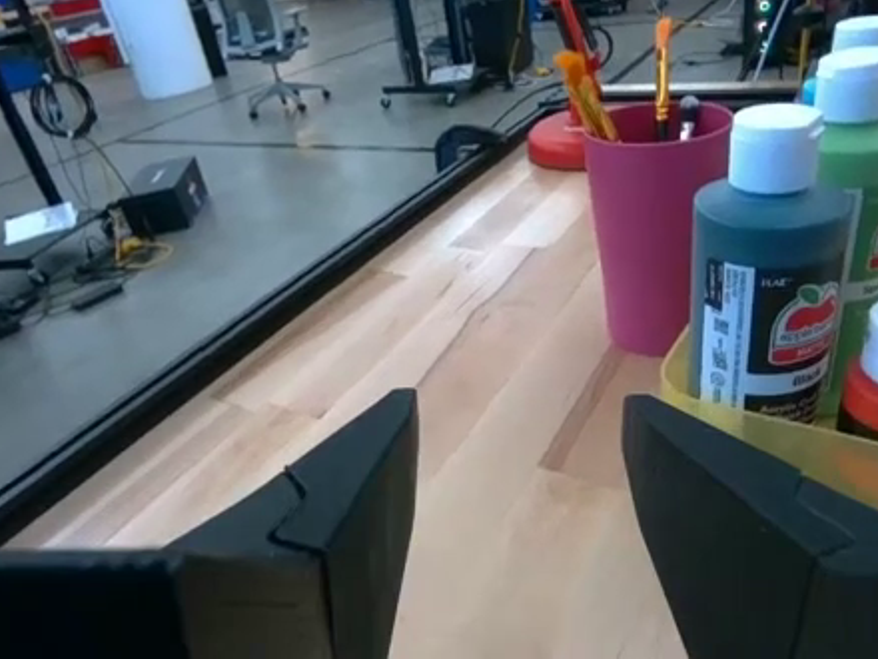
[INFO] end effector approach offset of the dark green bottle at (x=773, y=268): 4.1 inches
[INFO] the dark green bottle at (x=773, y=268) left/right from fingers: Right 3.5 inches
